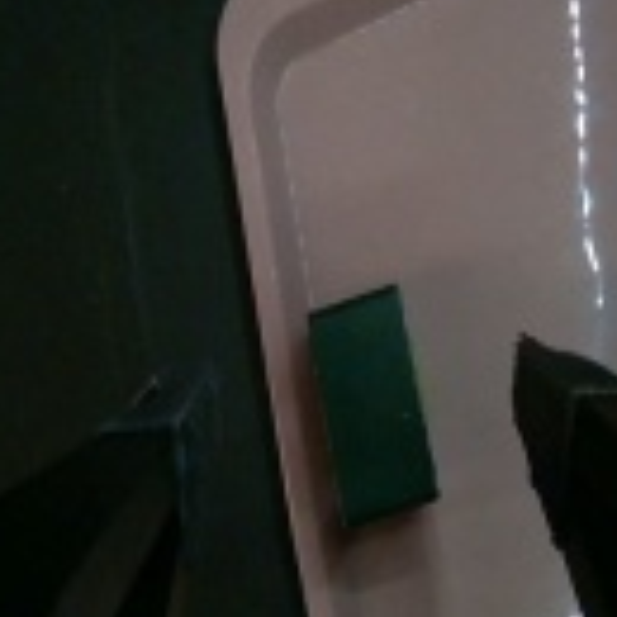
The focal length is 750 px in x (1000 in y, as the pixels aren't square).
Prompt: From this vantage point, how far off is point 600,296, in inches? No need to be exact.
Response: About 8 inches from the camera.

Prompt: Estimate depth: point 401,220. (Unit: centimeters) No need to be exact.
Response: About 19 centimeters.

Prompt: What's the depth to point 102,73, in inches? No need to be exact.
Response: The camera is 8 inches from point 102,73.

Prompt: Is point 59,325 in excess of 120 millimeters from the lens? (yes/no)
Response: Yes

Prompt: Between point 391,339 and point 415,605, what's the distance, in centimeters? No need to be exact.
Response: Roughly 5 centimeters in a straight line.

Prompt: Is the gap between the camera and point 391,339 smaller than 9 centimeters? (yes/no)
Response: No

